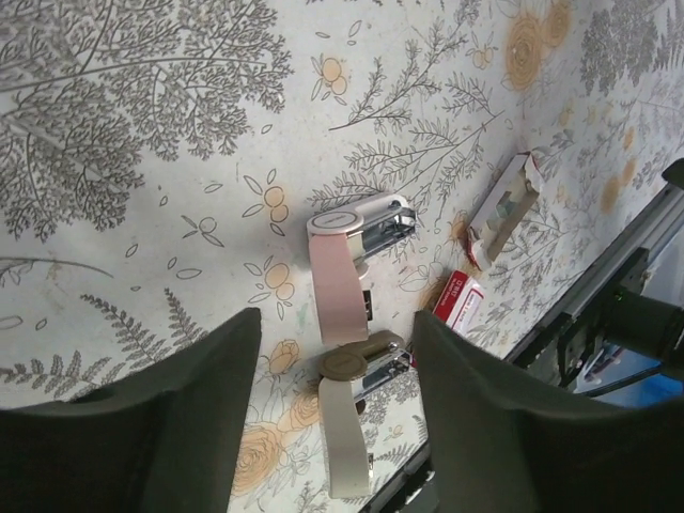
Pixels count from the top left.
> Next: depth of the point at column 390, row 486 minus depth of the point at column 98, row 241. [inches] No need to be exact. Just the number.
7
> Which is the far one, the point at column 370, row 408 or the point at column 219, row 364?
point at column 370, row 408
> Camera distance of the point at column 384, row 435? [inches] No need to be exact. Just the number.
11
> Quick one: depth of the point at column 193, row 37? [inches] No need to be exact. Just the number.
6
